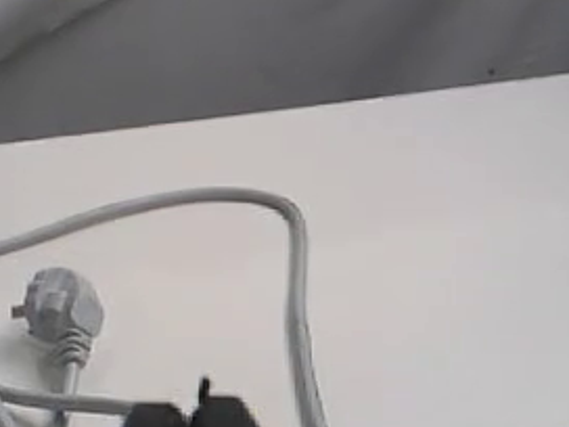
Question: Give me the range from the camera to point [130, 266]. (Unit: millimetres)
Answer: About 544 millimetres

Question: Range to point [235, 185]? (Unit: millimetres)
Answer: About 638 millimetres

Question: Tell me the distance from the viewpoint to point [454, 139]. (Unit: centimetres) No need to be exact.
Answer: About 73 centimetres

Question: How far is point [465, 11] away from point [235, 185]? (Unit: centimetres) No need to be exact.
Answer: About 61 centimetres

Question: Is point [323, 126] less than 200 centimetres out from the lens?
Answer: Yes

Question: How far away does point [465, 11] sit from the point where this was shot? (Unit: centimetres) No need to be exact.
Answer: About 117 centimetres

